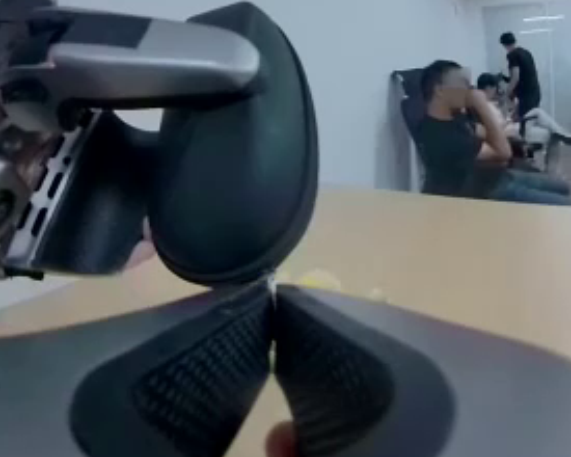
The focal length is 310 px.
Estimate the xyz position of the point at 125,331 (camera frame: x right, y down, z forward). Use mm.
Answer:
(-40, 28, 78)

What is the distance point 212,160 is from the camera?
0.349ft

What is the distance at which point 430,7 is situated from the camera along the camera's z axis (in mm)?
2026

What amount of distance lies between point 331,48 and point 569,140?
8.687 ft

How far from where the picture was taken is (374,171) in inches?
59.81

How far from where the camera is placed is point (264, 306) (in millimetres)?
111

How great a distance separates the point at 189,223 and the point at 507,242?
0.655 metres

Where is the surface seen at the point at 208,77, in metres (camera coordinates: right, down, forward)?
(-0.026, -0.049, 0.094)

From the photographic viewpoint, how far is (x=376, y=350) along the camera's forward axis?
0.074m

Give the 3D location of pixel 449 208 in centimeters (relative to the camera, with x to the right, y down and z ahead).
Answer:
(41.4, -3.3, 76.0)

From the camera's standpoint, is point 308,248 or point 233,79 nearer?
point 233,79

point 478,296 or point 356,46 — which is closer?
point 478,296

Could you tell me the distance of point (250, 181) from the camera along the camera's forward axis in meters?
0.105

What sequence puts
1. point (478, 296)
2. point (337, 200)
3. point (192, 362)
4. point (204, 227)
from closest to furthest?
point (192, 362)
point (204, 227)
point (478, 296)
point (337, 200)

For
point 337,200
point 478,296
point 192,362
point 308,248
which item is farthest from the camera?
point 337,200

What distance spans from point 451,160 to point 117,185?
4.793 feet

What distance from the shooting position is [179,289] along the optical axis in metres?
0.544

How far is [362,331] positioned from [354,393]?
1.6 centimetres

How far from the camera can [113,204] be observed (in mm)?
143

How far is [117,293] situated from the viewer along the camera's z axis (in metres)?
0.537

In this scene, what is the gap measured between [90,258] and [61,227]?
0.065ft

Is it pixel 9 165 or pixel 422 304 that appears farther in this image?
pixel 422 304

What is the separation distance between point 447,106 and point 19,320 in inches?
63.00
